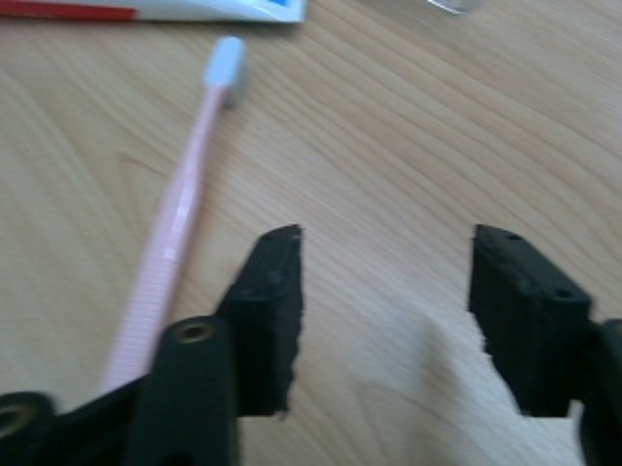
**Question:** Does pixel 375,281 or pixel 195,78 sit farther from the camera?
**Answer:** pixel 195,78

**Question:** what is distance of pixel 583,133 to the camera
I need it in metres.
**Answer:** 0.162

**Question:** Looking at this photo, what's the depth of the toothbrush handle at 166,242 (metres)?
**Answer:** 0.148

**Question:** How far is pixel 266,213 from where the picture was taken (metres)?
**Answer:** 0.158

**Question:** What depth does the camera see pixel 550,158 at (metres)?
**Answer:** 0.158

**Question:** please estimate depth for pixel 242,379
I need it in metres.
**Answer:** 0.077

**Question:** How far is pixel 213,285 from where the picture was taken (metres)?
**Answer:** 0.146

